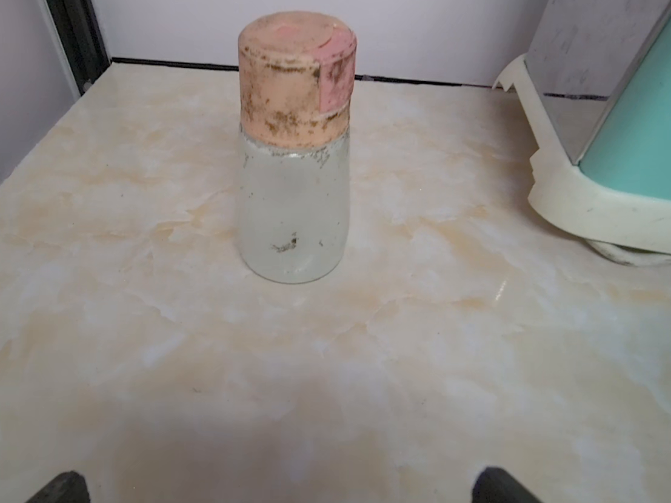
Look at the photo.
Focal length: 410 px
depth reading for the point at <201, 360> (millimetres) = 184
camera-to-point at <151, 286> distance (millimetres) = 209
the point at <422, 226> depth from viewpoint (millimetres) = 264
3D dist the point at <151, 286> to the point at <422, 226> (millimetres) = 165
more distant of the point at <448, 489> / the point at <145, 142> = point at <145, 142>
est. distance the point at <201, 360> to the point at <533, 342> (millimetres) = 162
